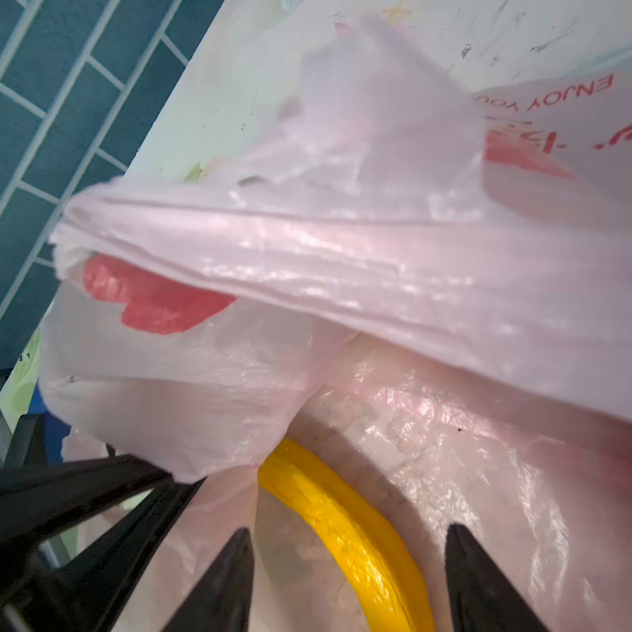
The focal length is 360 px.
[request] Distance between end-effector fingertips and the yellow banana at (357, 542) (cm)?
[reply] About 8.6 centimetres.
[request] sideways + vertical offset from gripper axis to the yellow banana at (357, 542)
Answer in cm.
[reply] Right by 0.7 centimetres / down by 7.0 centimetres.
